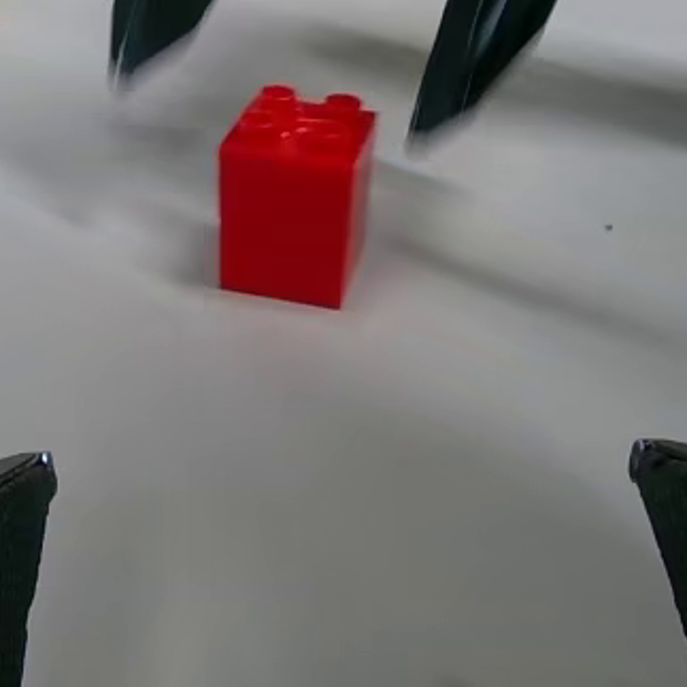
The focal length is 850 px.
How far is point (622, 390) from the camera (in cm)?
18.3
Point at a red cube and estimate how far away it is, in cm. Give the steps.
Position in the image: (294, 156)
Opposite edges: (276, 295), (304, 100)
Apparent size = √((304 − 276)² + (295 − 100)²) = 197 px
Real size ≈ 4.6 cm
Depth = focal length × real size ÷ apparent size = 850 × 4.6 ÷ 197 = 19.8 cm
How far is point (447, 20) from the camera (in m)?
0.170
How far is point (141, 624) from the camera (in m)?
0.129
